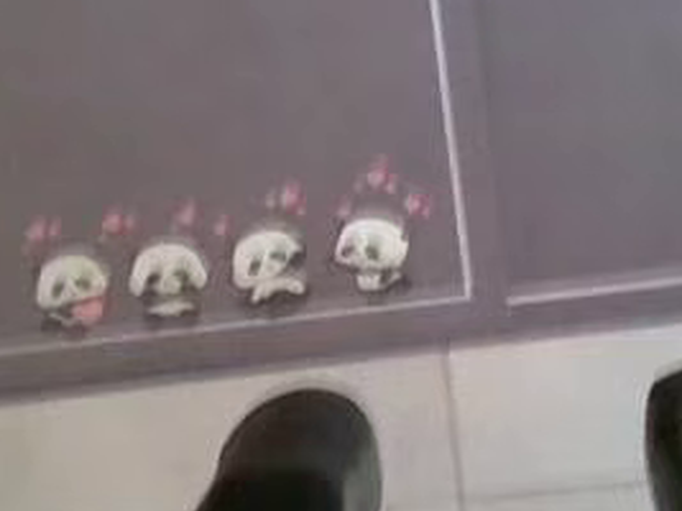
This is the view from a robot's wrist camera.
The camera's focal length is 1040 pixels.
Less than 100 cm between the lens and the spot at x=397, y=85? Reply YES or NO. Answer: YES
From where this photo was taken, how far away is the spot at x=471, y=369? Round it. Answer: 64 cm
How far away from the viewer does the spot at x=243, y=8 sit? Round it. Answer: 68 cm
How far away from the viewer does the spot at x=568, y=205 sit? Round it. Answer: 64 cm
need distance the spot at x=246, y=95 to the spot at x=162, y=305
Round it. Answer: 14 cm
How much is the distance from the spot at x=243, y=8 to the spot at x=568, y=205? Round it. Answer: 24 cm
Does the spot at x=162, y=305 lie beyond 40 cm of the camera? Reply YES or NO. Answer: YES
